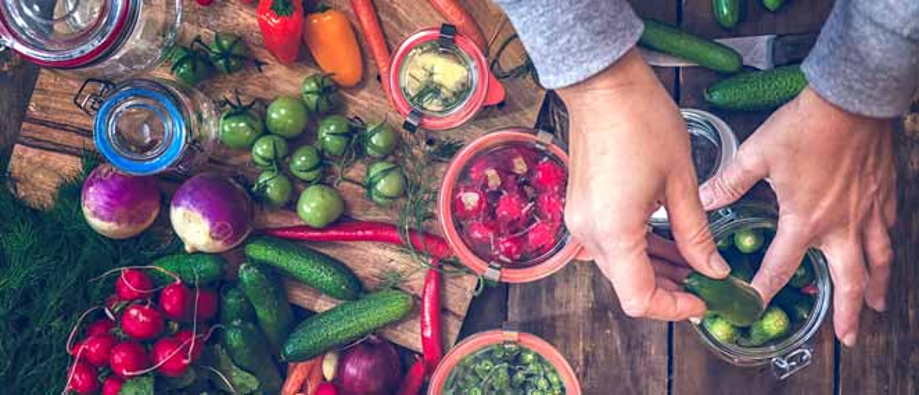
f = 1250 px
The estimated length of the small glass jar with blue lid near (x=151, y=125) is 9.4 centimetres.
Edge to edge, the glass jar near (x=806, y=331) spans 11.5 centimetres.
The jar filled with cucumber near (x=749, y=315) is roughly 11.2 centimetres across.
